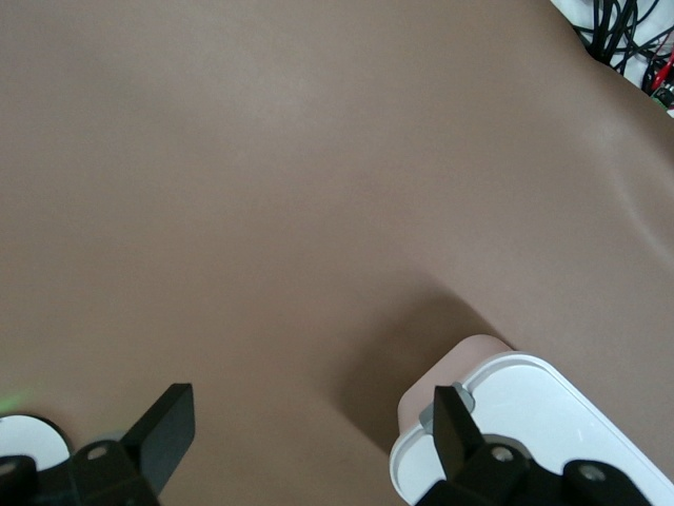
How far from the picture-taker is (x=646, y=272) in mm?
582

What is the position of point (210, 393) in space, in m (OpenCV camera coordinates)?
(-0.203, 0.212, 0.633)

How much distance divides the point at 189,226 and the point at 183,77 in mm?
204

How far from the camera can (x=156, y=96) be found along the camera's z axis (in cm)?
56.2

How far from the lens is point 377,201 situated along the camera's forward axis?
575 millimetres

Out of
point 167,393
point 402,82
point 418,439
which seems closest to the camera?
point 167,393

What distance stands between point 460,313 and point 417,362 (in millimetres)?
97

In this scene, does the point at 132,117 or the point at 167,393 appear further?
the point at 132,117

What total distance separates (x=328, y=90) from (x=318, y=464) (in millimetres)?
564

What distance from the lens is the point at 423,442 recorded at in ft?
1.562

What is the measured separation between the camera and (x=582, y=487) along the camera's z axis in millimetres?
91

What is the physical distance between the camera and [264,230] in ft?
1.933

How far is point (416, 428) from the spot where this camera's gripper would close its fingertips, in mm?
364

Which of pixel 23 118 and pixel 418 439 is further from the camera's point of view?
pixel 23 118

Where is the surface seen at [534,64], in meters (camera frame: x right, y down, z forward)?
(0.261, -0.259, 0.543)

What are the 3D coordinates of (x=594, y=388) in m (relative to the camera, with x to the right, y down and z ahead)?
(0.382, 0.196, 0.607)

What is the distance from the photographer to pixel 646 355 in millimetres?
602

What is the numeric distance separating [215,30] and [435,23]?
0.964 feet

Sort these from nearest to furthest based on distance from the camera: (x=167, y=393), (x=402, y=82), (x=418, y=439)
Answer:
(x=167, y=393) < (x=418, y=439) < (x=402, y=82)

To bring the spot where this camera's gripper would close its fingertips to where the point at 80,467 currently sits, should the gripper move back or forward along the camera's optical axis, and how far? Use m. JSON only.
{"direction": "back", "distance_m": 0.064}

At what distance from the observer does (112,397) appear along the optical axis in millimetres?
638

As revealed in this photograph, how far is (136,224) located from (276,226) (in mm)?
207

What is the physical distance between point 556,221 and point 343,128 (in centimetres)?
32.8

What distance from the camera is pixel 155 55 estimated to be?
0.551 m

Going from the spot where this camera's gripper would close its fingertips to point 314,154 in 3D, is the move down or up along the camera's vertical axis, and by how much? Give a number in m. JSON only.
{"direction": "up", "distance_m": 0.206}

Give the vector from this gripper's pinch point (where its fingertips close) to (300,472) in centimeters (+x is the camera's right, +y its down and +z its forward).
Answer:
(-5.3, 28.2, 48.5)
